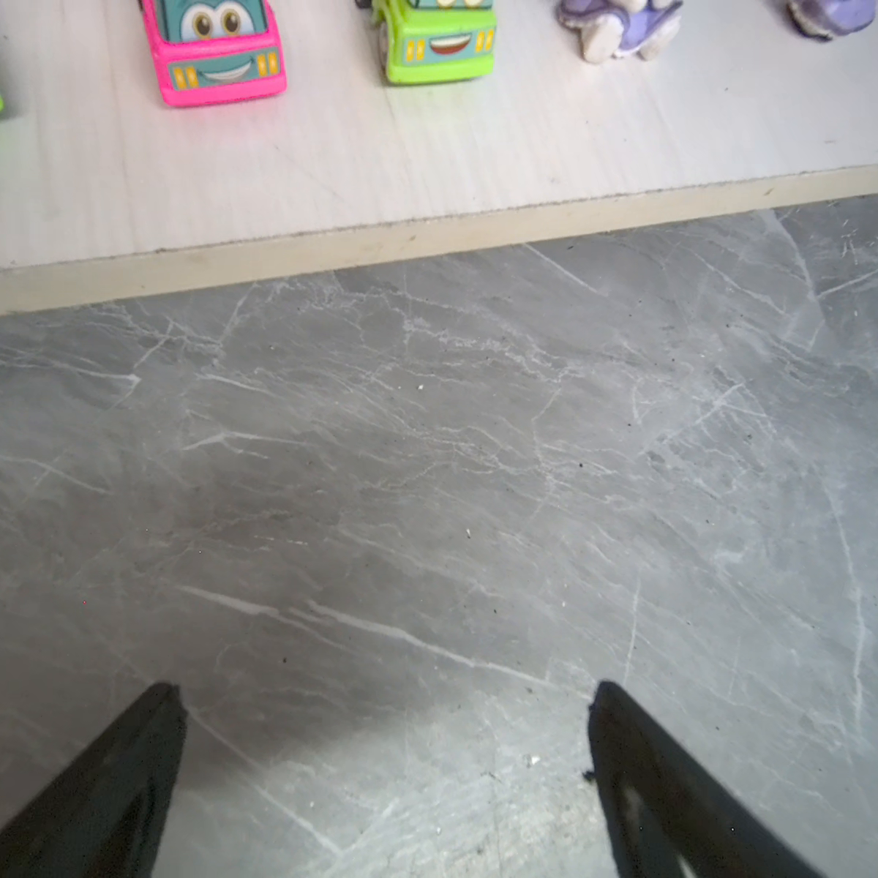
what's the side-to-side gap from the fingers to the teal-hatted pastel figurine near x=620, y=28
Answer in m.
0.067m to the right
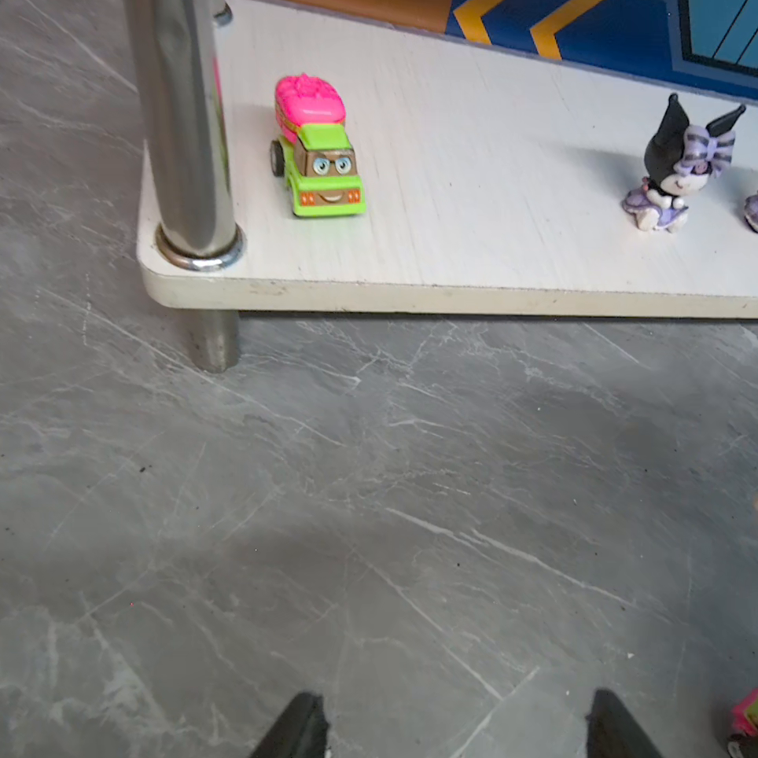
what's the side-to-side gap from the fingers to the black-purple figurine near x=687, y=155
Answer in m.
0.111m to the right
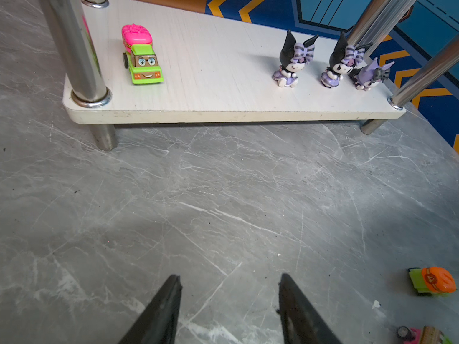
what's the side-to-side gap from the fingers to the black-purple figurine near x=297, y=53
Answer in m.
0.079m to the right
